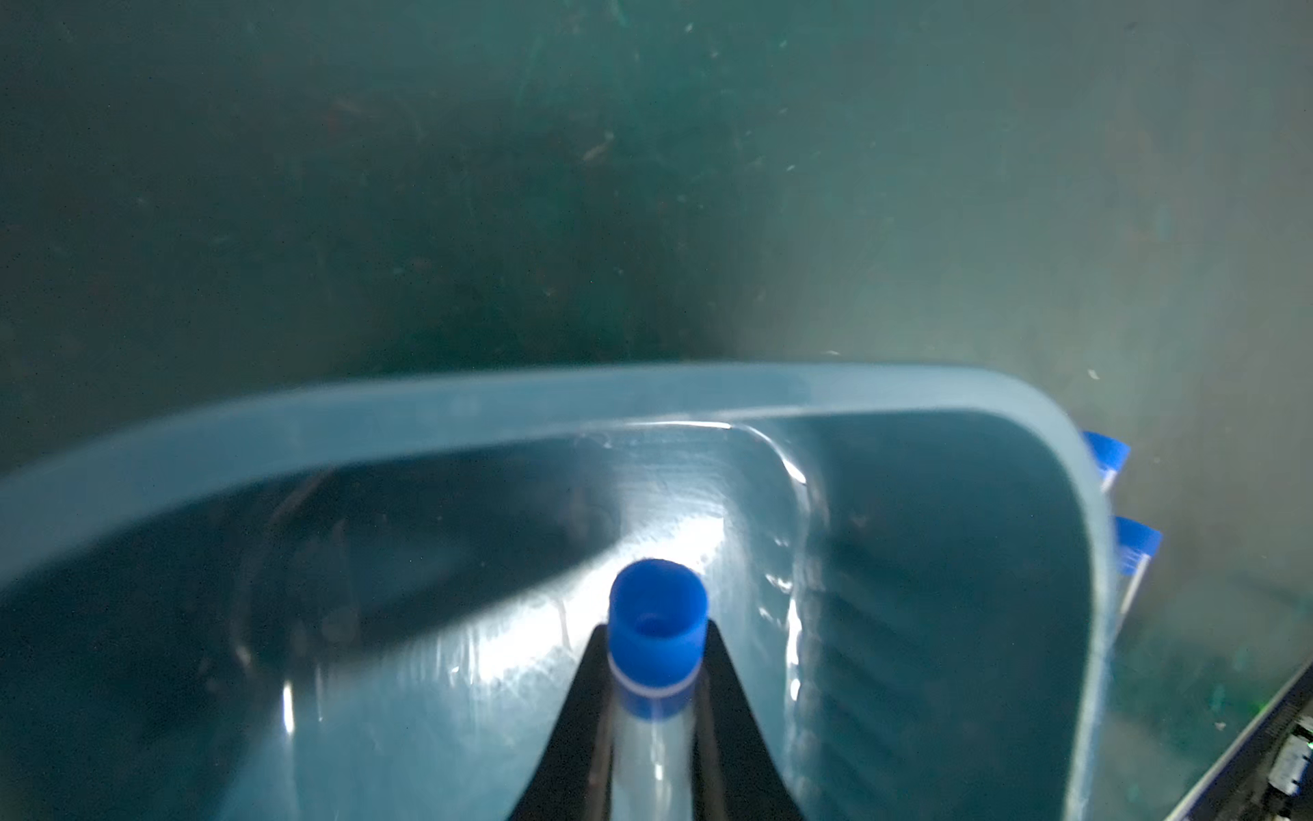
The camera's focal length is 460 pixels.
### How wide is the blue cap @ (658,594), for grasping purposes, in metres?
0.014 m, roughly.

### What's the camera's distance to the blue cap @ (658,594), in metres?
The camera is 0.066 m from the blue cap @ (658,594).

